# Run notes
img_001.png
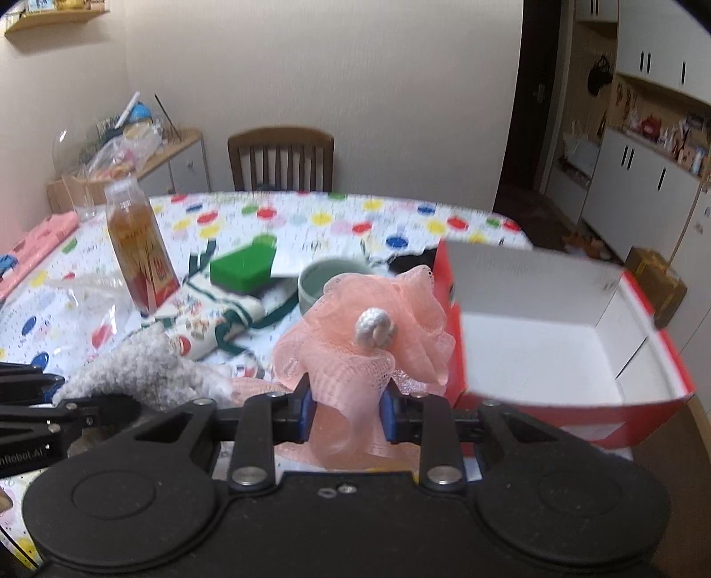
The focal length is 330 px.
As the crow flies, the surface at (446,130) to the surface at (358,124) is 343 millimetres.
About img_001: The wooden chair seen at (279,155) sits 1203 millimetres from the camera.
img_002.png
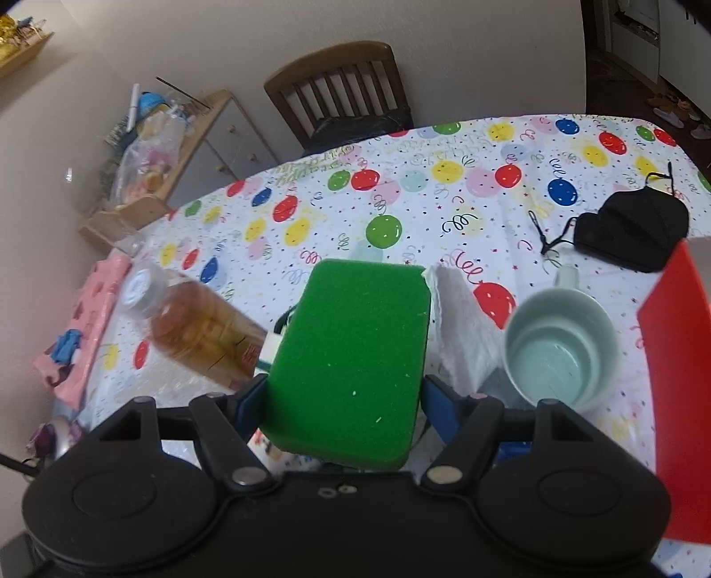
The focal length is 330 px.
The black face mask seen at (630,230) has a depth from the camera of 235 millimetres.
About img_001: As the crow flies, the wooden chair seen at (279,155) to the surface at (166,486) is 1330 millimetres.
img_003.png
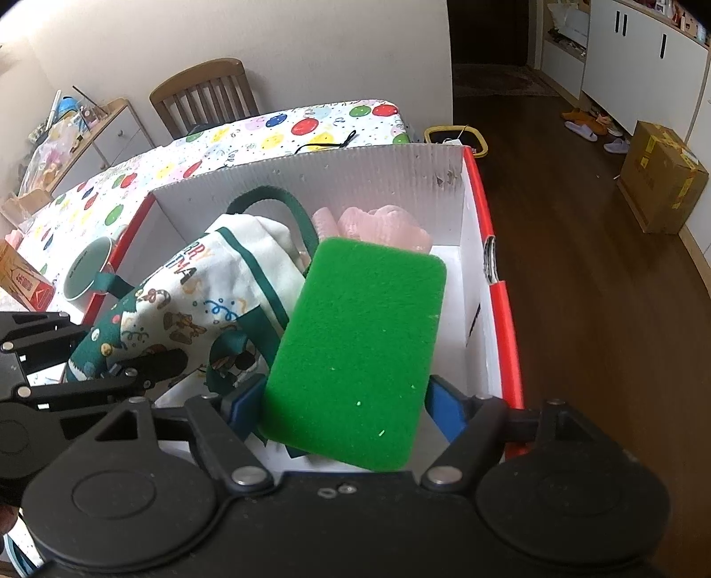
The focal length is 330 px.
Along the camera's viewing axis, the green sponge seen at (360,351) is 136 millimetres out.
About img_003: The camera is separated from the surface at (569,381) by 831 millimetres.
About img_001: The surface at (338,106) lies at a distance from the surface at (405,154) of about 326 millimetres.
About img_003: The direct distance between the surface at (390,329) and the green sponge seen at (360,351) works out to 16 millimetres.
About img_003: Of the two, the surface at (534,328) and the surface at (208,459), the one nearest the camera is the surface at (208,459).
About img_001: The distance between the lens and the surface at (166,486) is 51 millimetres.
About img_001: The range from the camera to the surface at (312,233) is 552 millimetres.
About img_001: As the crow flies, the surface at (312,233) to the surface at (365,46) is 892 millimetres.
